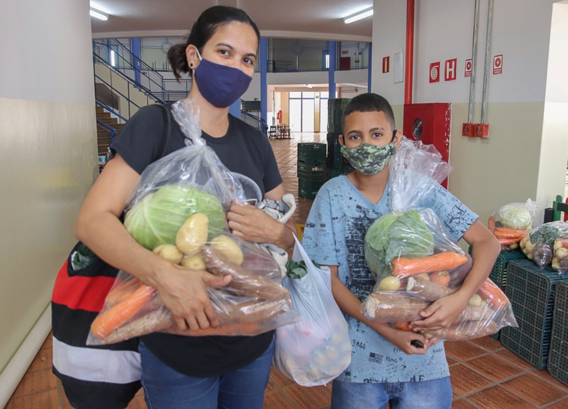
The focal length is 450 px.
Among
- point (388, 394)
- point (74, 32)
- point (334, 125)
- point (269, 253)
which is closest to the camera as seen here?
point (269, 253)

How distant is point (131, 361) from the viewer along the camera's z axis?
115 cm

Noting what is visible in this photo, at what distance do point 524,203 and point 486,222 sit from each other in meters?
0.50

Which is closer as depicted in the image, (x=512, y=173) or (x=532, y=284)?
(x=532, y=284)

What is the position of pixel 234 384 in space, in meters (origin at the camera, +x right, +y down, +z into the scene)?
(-0.13, 0.47, 1.17)

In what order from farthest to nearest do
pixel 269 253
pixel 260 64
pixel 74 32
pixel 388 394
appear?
pixel 260 64, pixel 74 32, pixel 388 394, pixel 269 253

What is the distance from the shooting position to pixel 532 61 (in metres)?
3.12

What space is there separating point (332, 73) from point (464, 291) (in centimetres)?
1837

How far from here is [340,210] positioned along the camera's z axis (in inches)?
54.1

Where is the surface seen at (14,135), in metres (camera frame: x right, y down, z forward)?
(-1.57, -0.40, 2.62)

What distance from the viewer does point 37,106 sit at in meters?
3.07

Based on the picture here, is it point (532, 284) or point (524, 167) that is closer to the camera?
point (532, 284)

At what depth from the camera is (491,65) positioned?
346 cm

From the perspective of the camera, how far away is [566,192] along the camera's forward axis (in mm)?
4203

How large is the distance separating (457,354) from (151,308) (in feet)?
7.87

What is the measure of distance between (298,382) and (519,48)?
301cm

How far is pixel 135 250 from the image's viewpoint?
89 cm

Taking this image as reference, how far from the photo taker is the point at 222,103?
123 centimetres

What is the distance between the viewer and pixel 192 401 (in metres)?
1.07

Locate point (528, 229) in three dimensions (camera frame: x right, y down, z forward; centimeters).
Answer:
(159, 17, 295)

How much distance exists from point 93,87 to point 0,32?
116 inches

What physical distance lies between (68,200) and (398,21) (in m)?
3.60

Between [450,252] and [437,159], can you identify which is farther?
[437,159]
